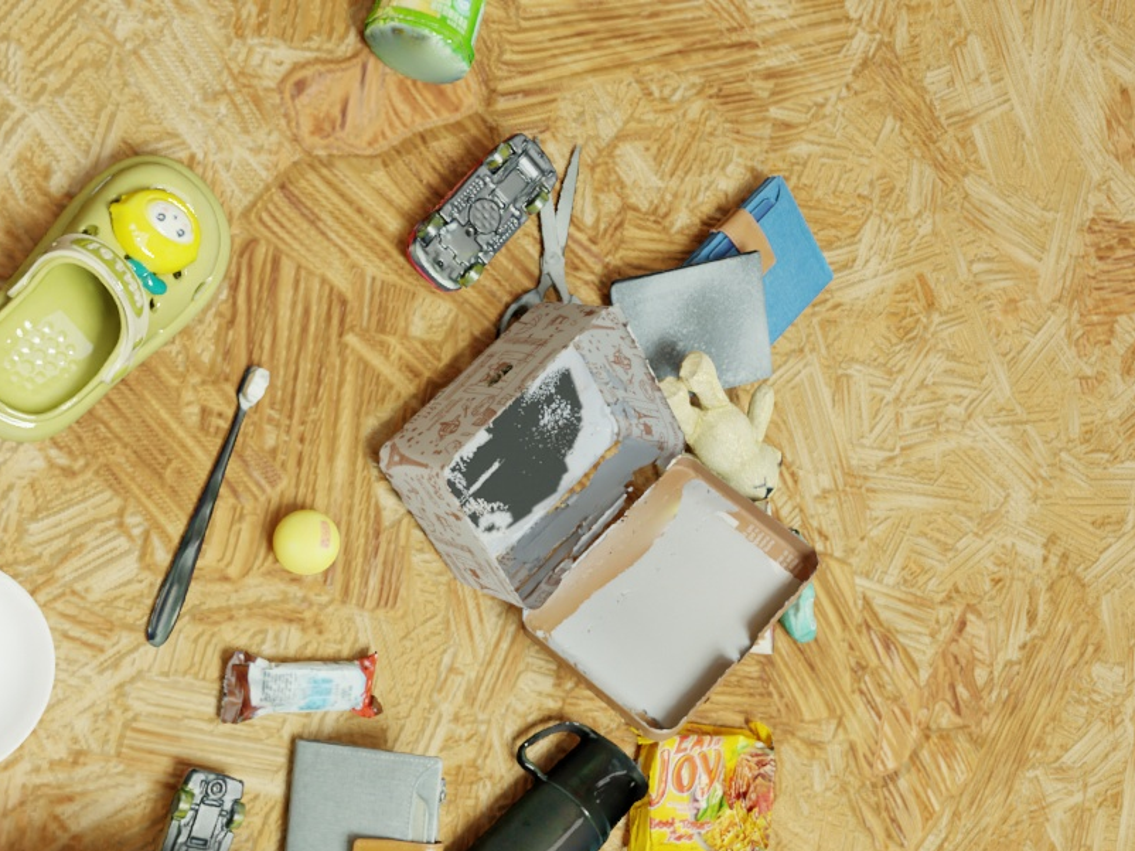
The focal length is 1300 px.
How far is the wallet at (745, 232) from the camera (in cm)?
100.7
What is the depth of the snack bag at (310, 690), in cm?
81.0
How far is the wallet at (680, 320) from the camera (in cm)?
95.7
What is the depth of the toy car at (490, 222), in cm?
86.6
